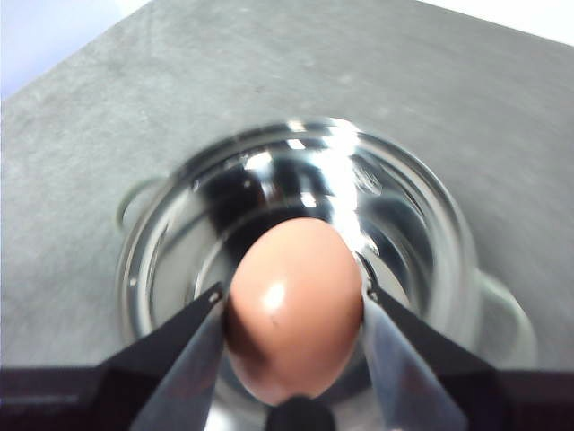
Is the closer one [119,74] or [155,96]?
[155,96]

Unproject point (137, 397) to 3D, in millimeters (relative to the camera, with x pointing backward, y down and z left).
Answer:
(-68, 31, 26)

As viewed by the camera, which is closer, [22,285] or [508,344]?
[508,344]

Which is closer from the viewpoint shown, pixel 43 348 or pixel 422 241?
pixel 422 241

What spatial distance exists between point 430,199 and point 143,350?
0.231m

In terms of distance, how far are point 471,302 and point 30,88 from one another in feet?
2.300

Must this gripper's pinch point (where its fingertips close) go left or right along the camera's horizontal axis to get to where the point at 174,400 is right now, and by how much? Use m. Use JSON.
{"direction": "left", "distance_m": 0.025}

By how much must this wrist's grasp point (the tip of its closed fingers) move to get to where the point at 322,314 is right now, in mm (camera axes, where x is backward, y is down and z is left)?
(25, 1, -8)

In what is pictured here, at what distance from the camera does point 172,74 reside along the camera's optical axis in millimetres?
608

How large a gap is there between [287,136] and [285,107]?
22.9 cm

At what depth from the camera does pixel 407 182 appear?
290 millimetres

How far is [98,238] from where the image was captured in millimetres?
466

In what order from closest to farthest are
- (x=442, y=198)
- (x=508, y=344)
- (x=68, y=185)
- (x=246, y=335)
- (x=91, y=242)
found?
1. (x=246, y=335)
2. (x=442, y=198)
3. (x=508, y=344)
4. (x=91, y=242)
5. (x=68, y=185)

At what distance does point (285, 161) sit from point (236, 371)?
23.4 cm

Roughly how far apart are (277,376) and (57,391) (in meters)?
0.065

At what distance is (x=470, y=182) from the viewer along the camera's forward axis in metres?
0.435

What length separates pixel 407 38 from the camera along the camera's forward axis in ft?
1.885

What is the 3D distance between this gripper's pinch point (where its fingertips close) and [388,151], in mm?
194

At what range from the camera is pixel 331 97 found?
0.534m

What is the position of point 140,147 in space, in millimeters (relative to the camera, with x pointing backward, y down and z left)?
(-534, -88, 203)

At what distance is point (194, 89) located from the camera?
1.913 feet

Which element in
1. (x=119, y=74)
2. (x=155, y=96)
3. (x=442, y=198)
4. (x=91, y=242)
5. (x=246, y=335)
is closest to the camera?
(x=246, y=335)

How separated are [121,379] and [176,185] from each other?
272 millimetres

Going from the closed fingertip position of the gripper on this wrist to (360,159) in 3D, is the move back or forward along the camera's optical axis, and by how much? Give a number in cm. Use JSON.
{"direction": "forward", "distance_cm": 17.4}

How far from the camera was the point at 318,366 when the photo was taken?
110 mm

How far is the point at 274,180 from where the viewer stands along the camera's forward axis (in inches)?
13.85

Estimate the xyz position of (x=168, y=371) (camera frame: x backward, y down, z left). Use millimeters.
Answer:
(-80, 31, 25)
